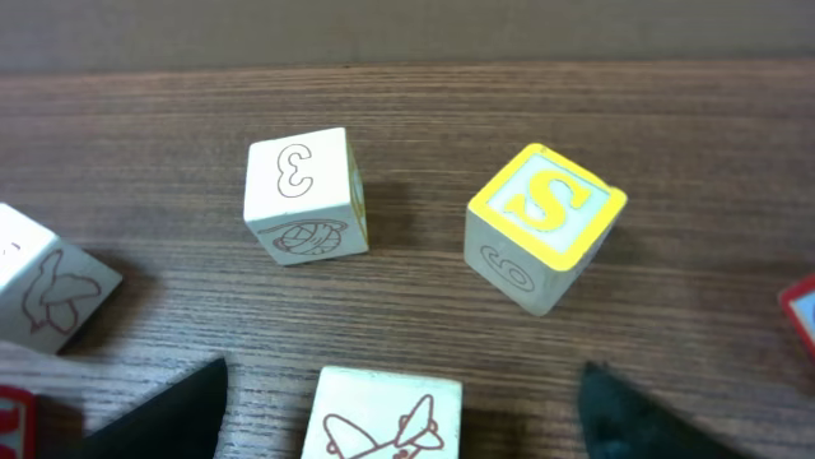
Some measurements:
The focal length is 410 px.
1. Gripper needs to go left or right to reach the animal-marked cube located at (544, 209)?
The answer is right.
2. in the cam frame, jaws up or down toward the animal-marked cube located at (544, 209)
Up, as the camera sees it.
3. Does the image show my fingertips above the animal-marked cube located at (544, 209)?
No.
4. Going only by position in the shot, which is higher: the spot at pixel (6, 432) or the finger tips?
In the shot, the finger tips appear higher than the spot at pixel (6, 432).
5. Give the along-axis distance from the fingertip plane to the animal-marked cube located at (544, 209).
2.5 cm or so.
